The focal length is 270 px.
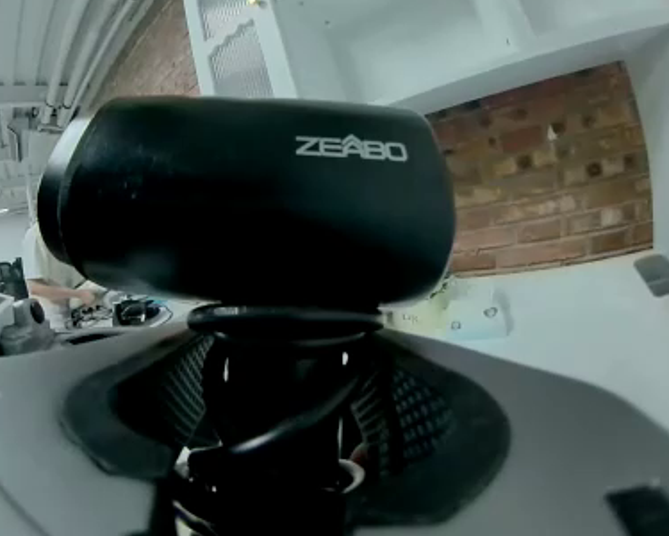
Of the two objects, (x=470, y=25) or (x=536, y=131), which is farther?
(x=536, y=131)

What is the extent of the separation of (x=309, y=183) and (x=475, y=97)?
2.109 ft

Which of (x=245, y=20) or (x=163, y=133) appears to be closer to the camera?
(x=163, y=133)

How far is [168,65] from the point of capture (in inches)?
38.66

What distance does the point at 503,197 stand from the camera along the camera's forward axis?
644mm

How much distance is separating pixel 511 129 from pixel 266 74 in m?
0.610

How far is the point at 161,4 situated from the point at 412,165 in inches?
74.93

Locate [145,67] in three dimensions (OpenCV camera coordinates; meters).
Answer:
(-1.143, -1.174, 1.073)

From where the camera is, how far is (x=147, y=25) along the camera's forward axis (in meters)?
0.954

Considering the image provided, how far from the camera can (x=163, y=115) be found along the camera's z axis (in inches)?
2.28

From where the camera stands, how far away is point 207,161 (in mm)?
59

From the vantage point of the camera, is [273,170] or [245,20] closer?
[273,170]

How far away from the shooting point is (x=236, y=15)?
42.2 centimetres

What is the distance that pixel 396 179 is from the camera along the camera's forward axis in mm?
71

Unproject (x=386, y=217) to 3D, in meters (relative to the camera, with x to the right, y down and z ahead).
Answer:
(0.014, -0.013, 0.071)

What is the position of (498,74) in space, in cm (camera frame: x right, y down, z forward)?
(28.7, -29.3, 34.3)

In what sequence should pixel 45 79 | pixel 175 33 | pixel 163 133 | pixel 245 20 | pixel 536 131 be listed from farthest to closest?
1. pixel 45 79
2. pixel 175 33
3. pixel 536 131
4. pixel 245 20
5. pixel 163 133

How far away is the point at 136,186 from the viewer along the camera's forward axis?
5.6cm

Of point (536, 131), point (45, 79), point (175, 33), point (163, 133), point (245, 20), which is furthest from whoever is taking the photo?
point (45, 79)

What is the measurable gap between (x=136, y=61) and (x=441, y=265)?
6.859ft

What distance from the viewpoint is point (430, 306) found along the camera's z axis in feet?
2.168

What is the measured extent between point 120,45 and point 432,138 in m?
2.397

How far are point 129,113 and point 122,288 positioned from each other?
0.056m
